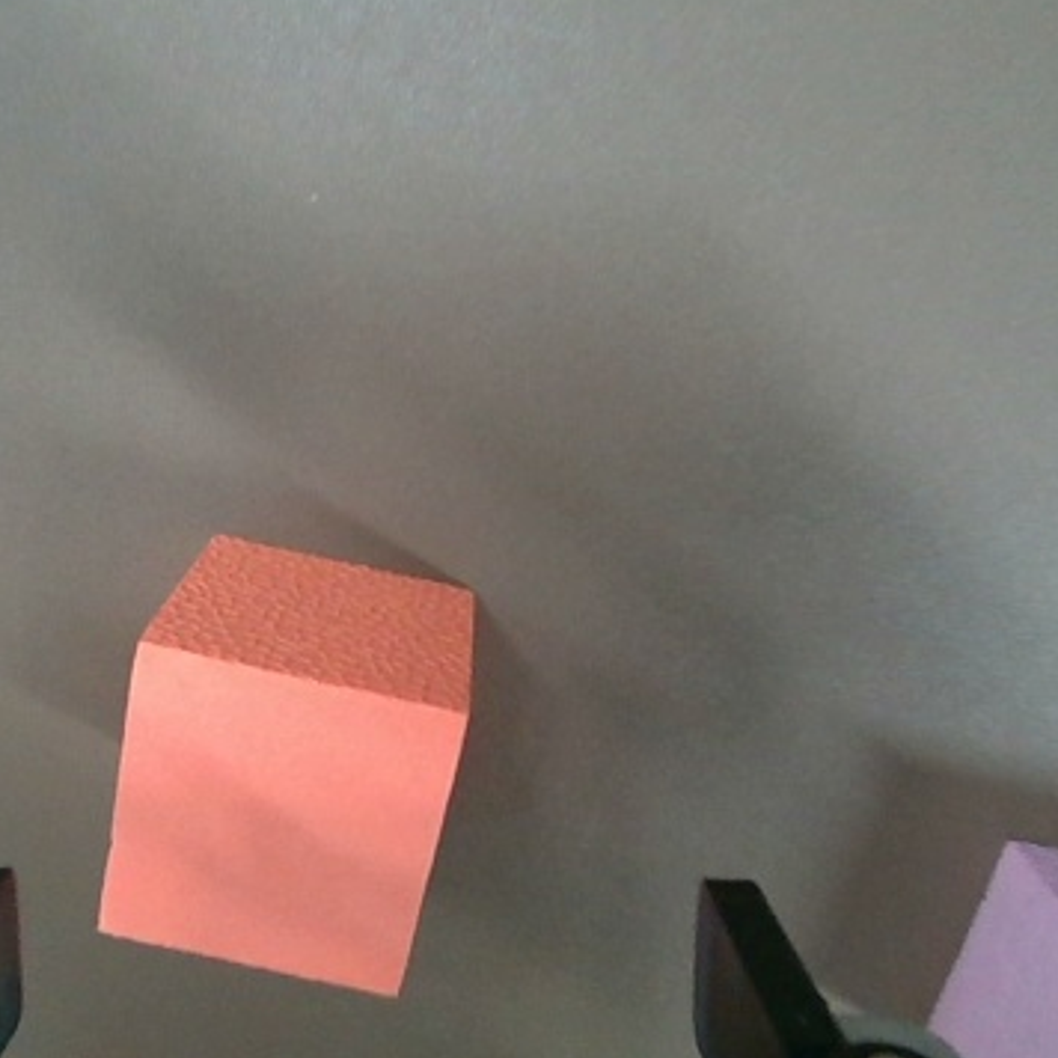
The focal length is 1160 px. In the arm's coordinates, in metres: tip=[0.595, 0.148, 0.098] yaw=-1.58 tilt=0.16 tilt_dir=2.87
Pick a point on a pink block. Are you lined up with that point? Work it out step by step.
Pink block: pixel (298, 682)
Where the gripper would land: (385, 778)
Gap right in the image: about -0.014 m
Gap up in the image: about 0.019 m
Image right, in the arm's axes = (cos(yaw), sin(yaw)) = (cos(-1.58), sin(-1.58)) = (-0.009, -1.000)
Image up, in the arm's axes = (-sin(yaw), cos(yaw)) = (1.000, -0.009)
Move = gap right * image right + gap up * image up = -0.014 * (-0.009, -1.000) + 0.019 * (1.000, -0.009) = (0.019, 0.014) m
Goal = tip + move = (0.595, 0.148) + (0.019, 0.014) = (0.614, 0.162) m
Distance to move = sqrt(0.019^2 + 0.014^2) = 0.024 m
Lined up (within 0.02 m)? 0.024 >= 0.02, so no
